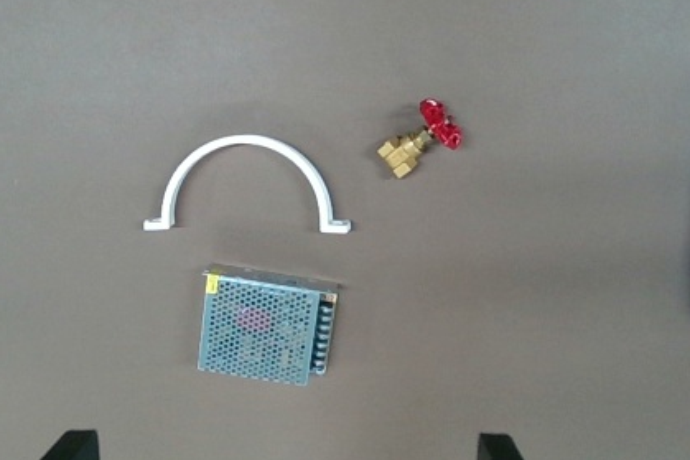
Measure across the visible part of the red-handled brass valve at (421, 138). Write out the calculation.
True span ≈ 7.0 cm
Endpoints: (389, 165), (449, 116)
Apparent span = sqrt((449 - 389)^2 + (165 - 116)^2) = 77 px
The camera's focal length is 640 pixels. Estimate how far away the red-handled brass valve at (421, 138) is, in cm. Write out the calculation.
Depth = focal length * true span / apparent span = 640 * 7.0 / 77 = 58.2 cm
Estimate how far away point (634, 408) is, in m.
0.65
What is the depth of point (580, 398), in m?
0.65
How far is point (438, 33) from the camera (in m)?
0.59
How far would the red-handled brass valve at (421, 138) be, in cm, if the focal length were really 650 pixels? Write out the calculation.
Depth = focal length * true span / apparent span = 650 * 7.0 / 77 = 59.1 cm
